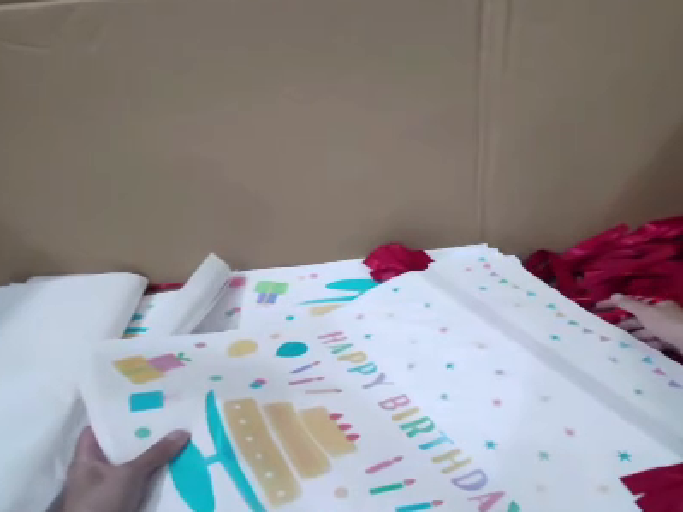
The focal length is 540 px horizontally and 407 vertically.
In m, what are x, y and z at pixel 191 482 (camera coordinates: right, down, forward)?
(-0.113, 0.226, 0.388)

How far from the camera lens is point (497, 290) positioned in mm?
605

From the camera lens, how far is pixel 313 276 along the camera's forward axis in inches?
29.08

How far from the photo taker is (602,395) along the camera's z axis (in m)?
0.443

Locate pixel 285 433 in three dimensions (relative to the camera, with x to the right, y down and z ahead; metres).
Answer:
(-0.047, 0.199, 0.436)

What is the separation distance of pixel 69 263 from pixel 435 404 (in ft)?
1.886

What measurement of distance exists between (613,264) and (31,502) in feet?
2.188

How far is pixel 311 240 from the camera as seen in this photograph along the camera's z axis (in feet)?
2.393

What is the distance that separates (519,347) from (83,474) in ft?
1.305

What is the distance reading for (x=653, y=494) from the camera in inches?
13.85

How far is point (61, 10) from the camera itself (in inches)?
21.99

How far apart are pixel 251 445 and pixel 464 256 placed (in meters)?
0.407

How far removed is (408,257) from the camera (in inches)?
26.67

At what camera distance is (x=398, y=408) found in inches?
18.95

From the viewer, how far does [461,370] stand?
19.79 inches

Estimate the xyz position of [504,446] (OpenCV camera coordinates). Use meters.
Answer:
(0.136, 0.213, 0.419)

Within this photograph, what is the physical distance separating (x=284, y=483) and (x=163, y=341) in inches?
10.08

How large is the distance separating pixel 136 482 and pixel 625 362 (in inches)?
17.42
